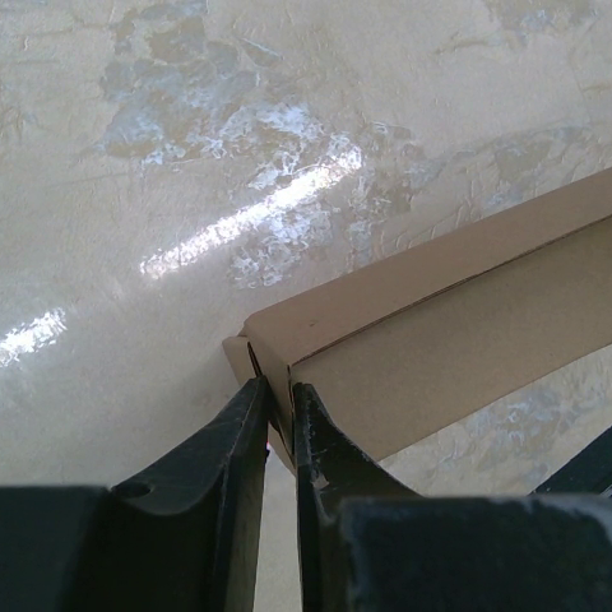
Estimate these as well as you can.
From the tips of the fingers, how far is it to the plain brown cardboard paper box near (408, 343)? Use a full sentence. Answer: Right now, the plain brown cardboard paper box near (408, 343) is 0.046 meters from the gripper tips.
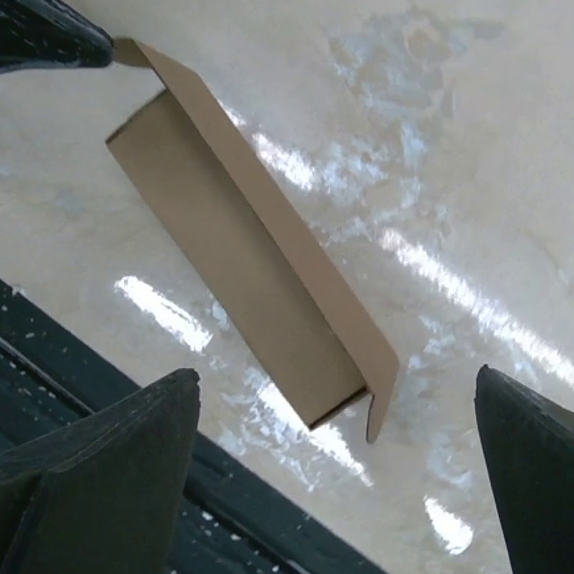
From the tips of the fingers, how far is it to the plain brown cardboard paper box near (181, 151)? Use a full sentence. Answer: Right now, the plain brown cardboard paper box near (181, 151) is 0.164 meters from the gripper tips.
